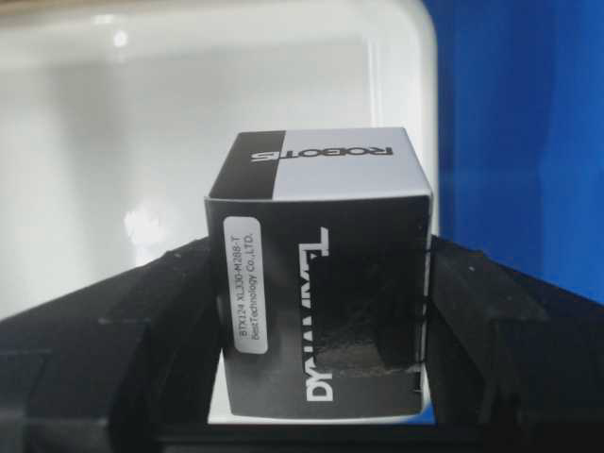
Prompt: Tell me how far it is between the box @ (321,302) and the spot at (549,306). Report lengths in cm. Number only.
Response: 5.0

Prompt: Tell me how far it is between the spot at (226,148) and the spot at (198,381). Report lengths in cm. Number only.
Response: 20.1

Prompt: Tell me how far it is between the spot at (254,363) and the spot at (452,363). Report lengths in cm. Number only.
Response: 4.5

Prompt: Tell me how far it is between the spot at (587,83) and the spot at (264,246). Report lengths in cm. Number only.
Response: 24.3

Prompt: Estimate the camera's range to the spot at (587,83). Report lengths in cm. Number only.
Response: 30.2

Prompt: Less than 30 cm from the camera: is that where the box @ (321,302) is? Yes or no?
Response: yes

